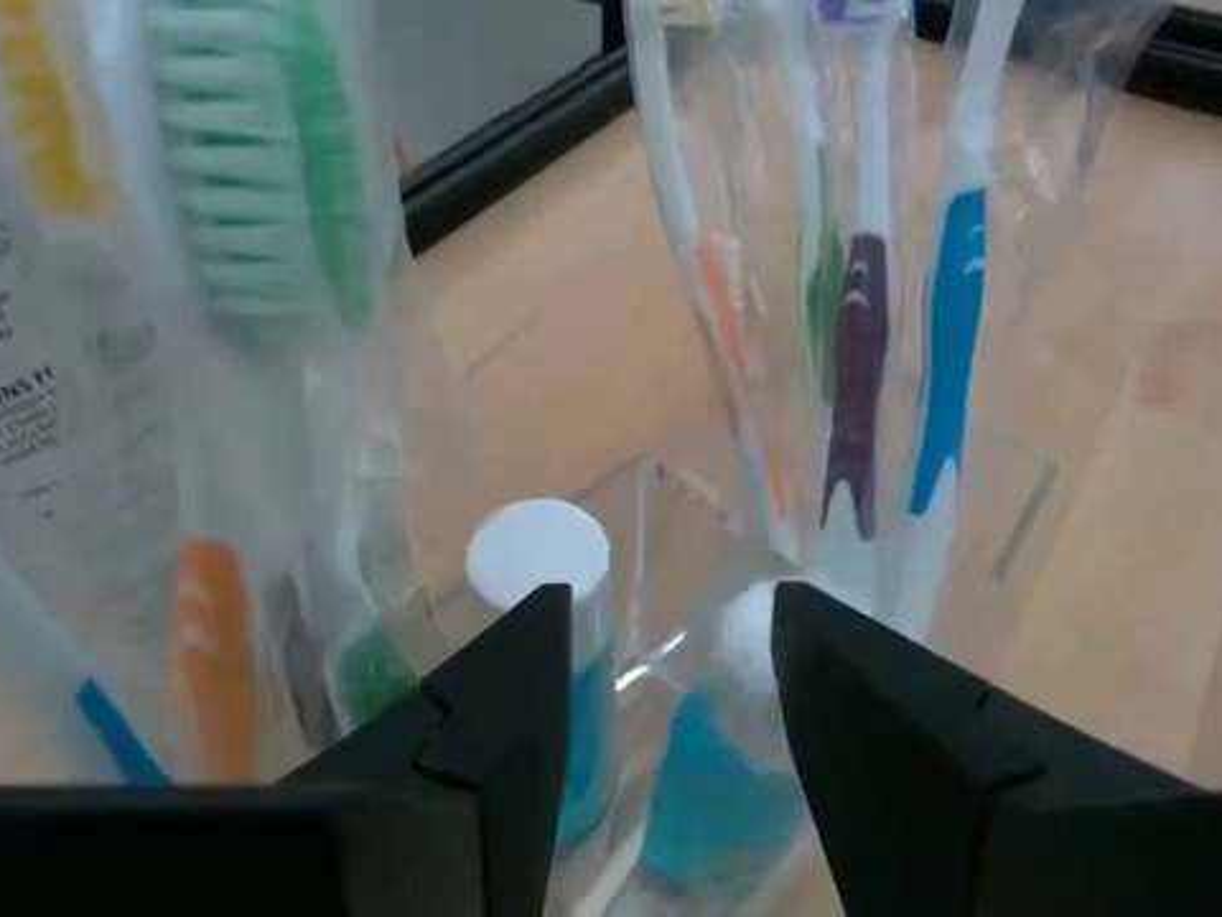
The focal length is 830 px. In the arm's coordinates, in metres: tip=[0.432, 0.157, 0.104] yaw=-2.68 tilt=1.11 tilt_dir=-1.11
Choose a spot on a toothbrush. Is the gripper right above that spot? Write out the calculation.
Toothbrush: at (950, 406)
Going straight down, the gripper lands at: (633, 866)
Offset right in the image ≈ 0.055 m
Offset up in the image ≈ 0.051 m
Image right, in the arm's axes = (cos(yaw), sin(yaw)) = (cos(-2.68), sin(-2.68)) = (-0.895, -0.445)
Image up, in the arm's axes = (-sin(yaw), cos(yaw)) = (0.445, -0.895)
Move = offset right × image right + offset up × image up = 0.055 × (-0.895, -0.445) + 0.051 × (0.445, -0.895) = (-0.027, -0.070) m
New position = tip + move = (0.432, 0.157) + (-0.027, -0.070) = (0.405, 0.087) m
Distance to move = √((-0.027)² + (-0.070)²) = 0.075 m
Lined up (within 0.02 m)? 0.075 ≥ 0.02, so no
